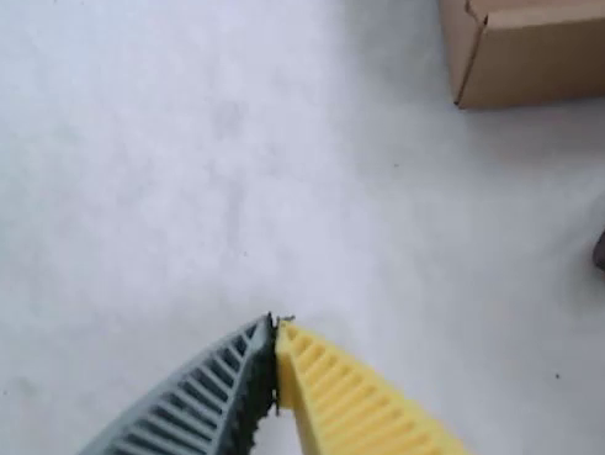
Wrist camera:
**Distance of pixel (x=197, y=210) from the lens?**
The camera is 17.1 cm from pixel (x=197, y=210).

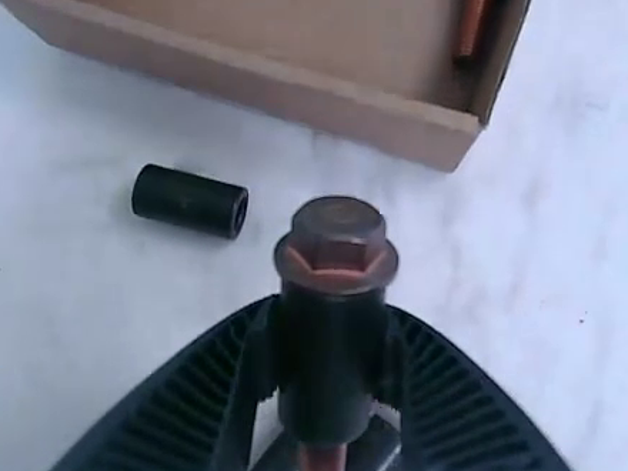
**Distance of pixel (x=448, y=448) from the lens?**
The camera is 8.8 cm from pixel (x=448, y=448).

